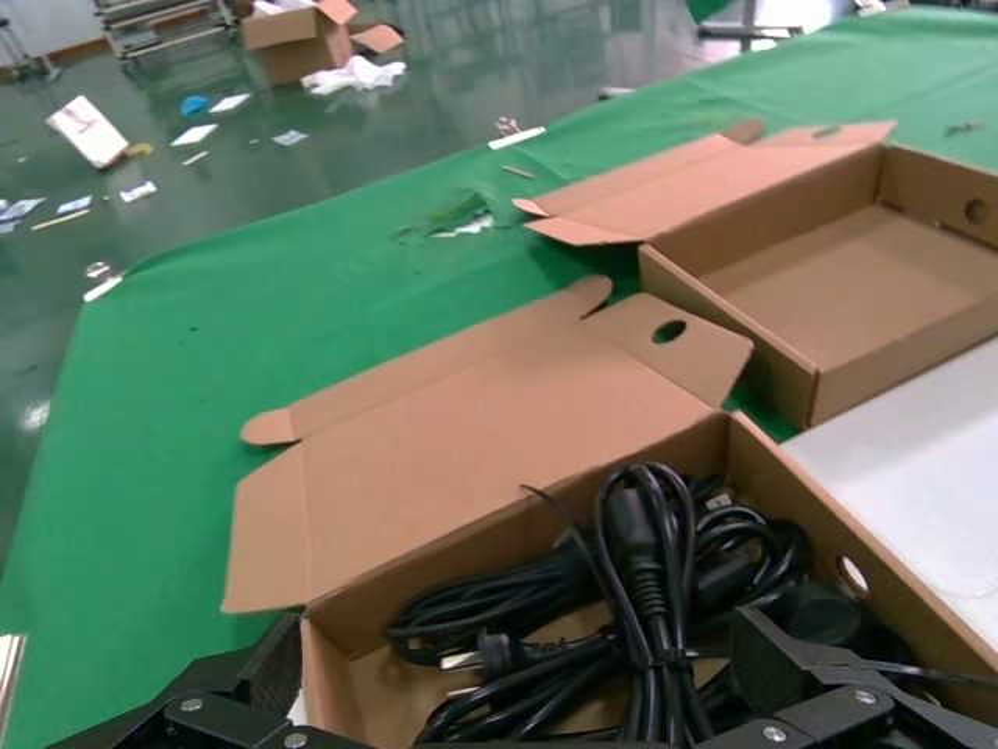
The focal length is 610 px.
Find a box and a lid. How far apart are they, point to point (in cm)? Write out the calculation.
Box: pixel (836, 245), depth ≈ 50.3 cm
Lid: pixel (417, 448), depth ≈ 38.6 cm
Gap across the image ≈ 36.6 cm
Depth gap = 50.3 - 38.6 = 11.7 cm
Straight-line distance = √(gap across the image² + depth gap²) = √(36.6² + 11.7²) = 38.4 cm
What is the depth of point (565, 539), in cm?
32.3
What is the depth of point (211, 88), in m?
4.47
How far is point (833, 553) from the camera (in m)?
0.28
